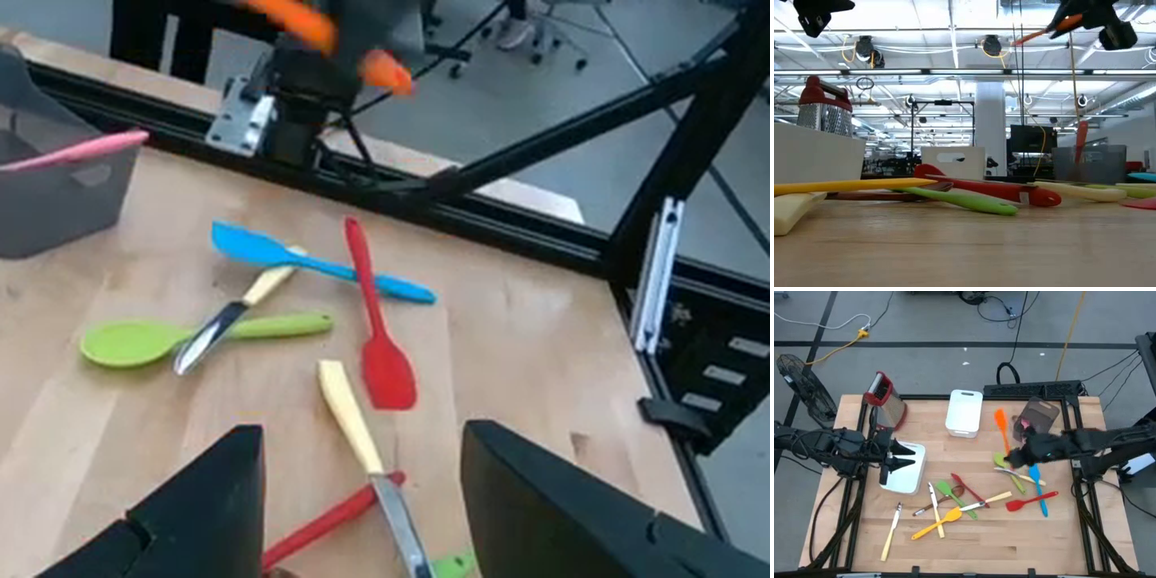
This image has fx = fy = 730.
(1) Give me the depth of the point at 431,212. Use cm. Number only.
Solution: 76.3
(2) Would the green spoon at 134,346 be farther from the viewpoint than the red spatula at 377,324?
Solution: No.
(3) Estimate depth: the cream knife at 348,412. Use cm. Number only.
Solution: 49.5
(4) the depth at the point at 714,348, in cm? Number only.
Solution: 84.4
(5) Length of the straight line joining the green spoon at 134,346 and the blue spatula at 283,256, in cm? Number only.
Solution: 16.6
(6) Let me know the depth of the blue spatula at 283,256. Use cm. Number only.
Solution: 60.3
